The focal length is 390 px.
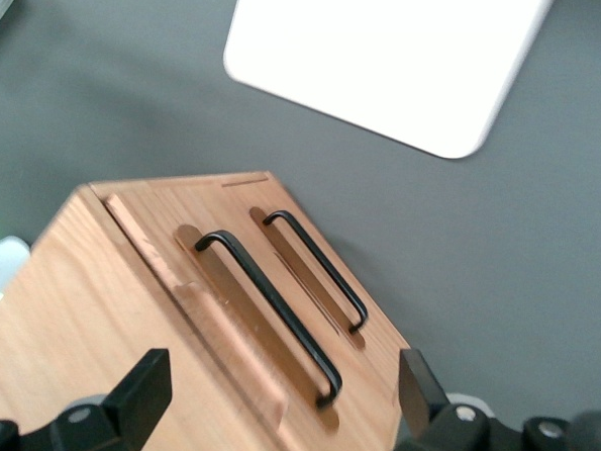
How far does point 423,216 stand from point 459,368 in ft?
0.746

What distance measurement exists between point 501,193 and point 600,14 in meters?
0.221

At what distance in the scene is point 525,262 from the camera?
501mm

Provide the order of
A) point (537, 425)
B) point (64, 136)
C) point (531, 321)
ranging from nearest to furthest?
point (537, 425) → point (531, 321) → point (64, 136)

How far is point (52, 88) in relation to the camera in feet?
2.412

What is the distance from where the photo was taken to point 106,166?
2.364 ft

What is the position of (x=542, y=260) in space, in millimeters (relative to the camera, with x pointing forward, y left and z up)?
(493, -312, -45)

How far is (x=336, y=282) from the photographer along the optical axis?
1.437ft

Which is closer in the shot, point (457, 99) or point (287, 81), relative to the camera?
point (457, 99)

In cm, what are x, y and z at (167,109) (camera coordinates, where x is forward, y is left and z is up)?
(65.2, 22.3, 19.4)

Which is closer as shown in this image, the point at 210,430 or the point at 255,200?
the point at 210,430

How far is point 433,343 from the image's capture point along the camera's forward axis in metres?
0.564

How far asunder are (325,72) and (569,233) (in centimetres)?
38.1

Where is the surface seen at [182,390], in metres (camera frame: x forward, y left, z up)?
(0.255, 0.077, -0.108)

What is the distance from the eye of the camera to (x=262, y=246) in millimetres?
402

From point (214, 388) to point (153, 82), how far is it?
567 millimetres

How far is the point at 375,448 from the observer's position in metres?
0.330

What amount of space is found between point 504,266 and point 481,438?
0.483 m

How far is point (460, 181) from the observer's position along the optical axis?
512 millimetres

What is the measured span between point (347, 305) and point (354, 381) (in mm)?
115

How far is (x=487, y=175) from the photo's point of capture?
1.637 ft

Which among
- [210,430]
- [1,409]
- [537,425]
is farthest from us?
[1,409]

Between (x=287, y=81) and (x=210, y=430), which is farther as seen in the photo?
(x=287, y=81)
